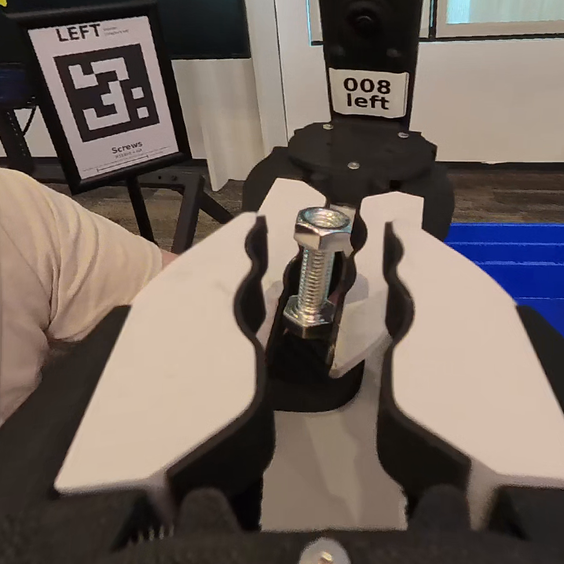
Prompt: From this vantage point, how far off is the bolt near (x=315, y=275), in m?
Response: 0.146

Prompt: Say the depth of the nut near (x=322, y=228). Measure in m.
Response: 0.137

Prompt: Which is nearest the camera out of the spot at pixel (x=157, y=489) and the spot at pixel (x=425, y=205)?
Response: spot at pixel (x=157, y=489)

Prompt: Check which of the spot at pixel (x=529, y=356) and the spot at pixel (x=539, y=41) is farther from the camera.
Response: spot at pixel (x=539, y=41)

